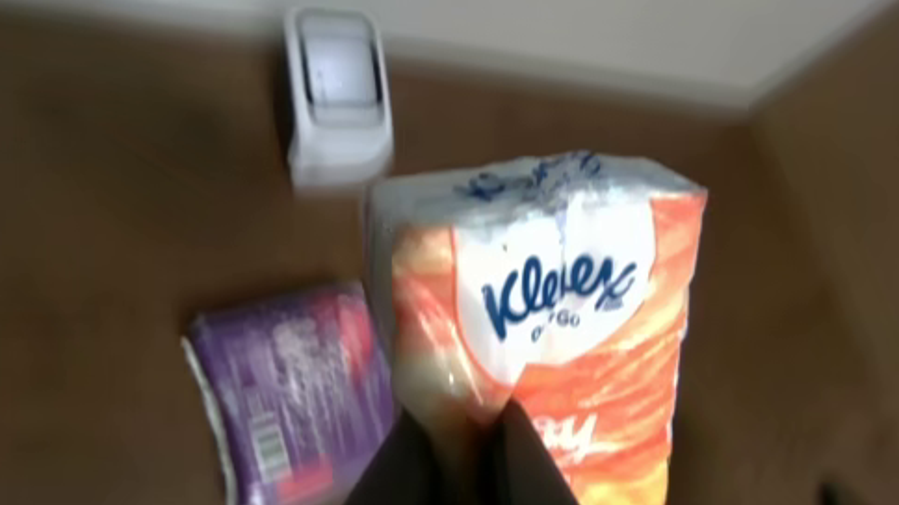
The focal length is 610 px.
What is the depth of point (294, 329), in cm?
42.5
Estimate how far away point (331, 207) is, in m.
0.55
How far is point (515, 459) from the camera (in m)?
0.07
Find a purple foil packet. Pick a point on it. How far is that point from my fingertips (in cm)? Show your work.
Where the fingertips would meet: at (449, 438), depth ≈ 9.5 cm
Purple foil packet: at (285, 353), depth ≈ 41.2 cm
Forward = object depth - fingertip depth = 41.2 - 9.5 = 31.7 cm
Right of the fingertips ≈ -11.6 cm
Down from the fingertips ≈ 5.5 cm
Distance = √(forward² + right² + down²) = √(31.7² + (-11.6)² + 5.5²) = 34.2 cm
